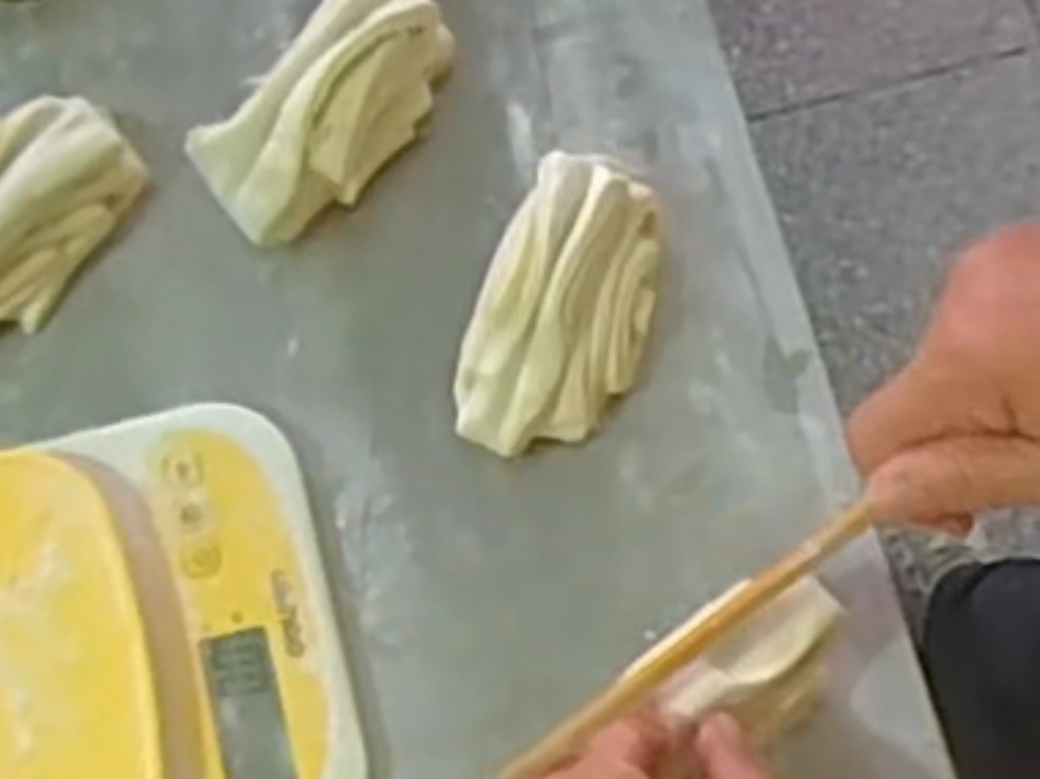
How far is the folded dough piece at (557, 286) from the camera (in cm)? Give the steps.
Endpoints: (606, 158), (501, 458)
Actual size: about 10.4 cm
Size in pixels = sqrt((606 - 501)^2 + (458 - 158)^2) = 318 px
Focal length: about 1710 px
Depth = focal length * actual size / size in pixels = 1710 * 10.4 / 318 = 55.9 cm
